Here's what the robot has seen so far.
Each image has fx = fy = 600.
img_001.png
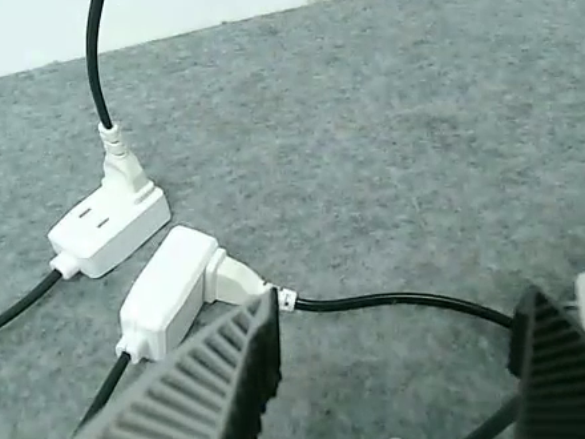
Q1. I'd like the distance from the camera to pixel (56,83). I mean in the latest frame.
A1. Roughly 41.1 centimetres.

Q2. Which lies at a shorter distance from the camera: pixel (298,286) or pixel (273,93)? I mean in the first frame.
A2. Pretty sure it's pixel (298,286).

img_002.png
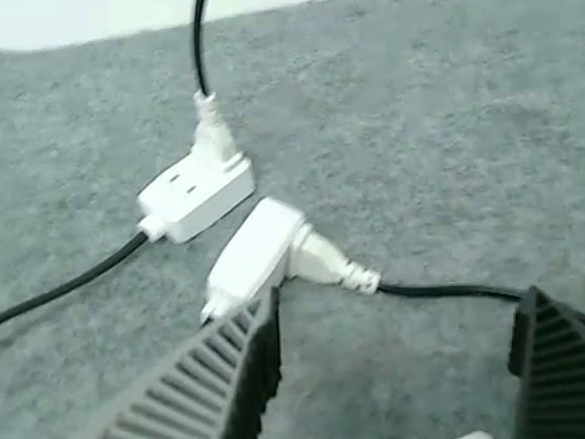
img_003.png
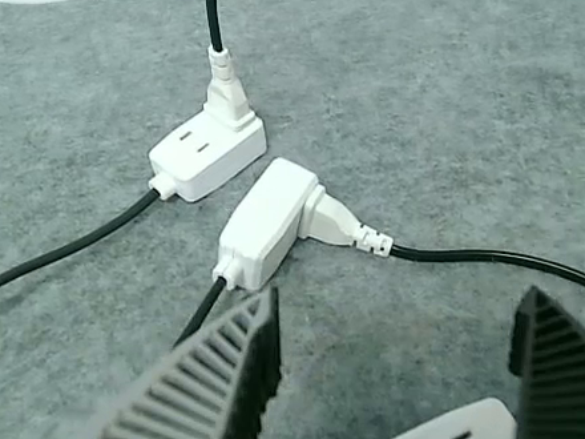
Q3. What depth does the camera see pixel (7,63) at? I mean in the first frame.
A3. 42.1 centimetres or so.

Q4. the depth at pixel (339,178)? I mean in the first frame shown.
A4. It's roughly 31.2 centimetres from the lens.

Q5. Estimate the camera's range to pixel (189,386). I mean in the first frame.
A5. Roughly 9.6 centimetres from the viewpoint.

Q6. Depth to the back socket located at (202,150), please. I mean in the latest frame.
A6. 27.1 centimetres, roughly.

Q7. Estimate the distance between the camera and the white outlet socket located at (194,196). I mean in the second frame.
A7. It's roughly 27.7 centimetres from the lens.

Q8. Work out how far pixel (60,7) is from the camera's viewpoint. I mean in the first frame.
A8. 41.2 centimetres from the camera.

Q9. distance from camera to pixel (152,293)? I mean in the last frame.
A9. That's 24.5 centimetres.

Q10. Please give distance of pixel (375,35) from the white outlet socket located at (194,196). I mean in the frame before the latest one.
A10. Somewhere around 19.8 centimetres.

